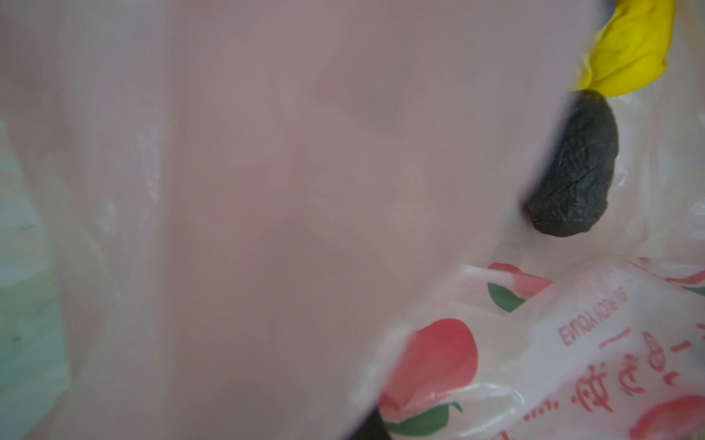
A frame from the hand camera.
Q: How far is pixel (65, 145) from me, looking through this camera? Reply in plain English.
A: From the lens, pixel (65, 145) is about 0.081 m away.
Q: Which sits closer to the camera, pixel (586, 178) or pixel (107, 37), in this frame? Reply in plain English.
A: When pixel (586, 178) and pixel (107, 37) are compared by distance to the camera, the closer is pixel (107, 37).
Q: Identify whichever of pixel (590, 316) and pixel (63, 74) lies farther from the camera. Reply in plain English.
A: Between pixel (63, 74) and pixel (590, 316), the one that lies farther from the camera is pixel (590, 316).
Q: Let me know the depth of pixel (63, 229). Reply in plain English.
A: The camera sees pixel (63, 229) at a depth of 0.082 m.
